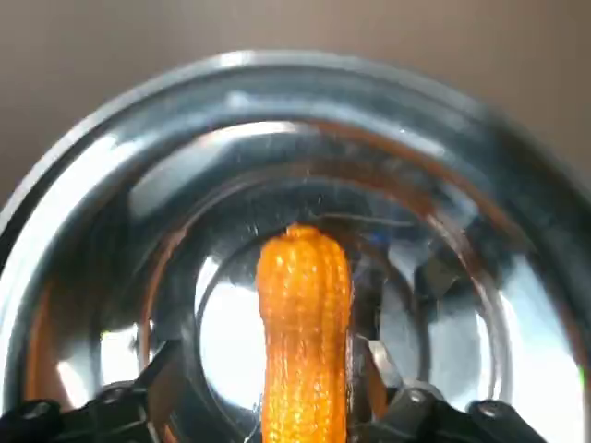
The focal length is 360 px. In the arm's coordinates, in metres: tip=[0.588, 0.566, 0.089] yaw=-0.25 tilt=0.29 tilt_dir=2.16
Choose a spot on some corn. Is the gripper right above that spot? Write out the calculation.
Corn: at (305, 324)
Spot straight below the gripper: (277, 348)
Error right in the picture ≈ 0.018 m
Error up in the picture ≈ 0.017 m
Picture right, in the arm's axes = (cos(yaw), sin(yaw)) = (cos(-0.25), sin(-0.25)) = (0.969, -0.247)
Picture up, in the arm's axes = (-sin(yaw), cos(yaw)) = (0.247, 0.969)
Move = error right × picture right + error up × picture up = 0.018 × (0.969, -0.247) + 0.017 × (0.247, 0.969) = (0.022, 0.012) m
New position = tip + move = (0.588, 0.566) + (0.022, 0.012) = (0.610, 0.578) m
Length of the move = √(0.022² + 0.012²) = 0.025 m
Lined up (within 0.02 m)? 0.025 ≥ 0.02, so no
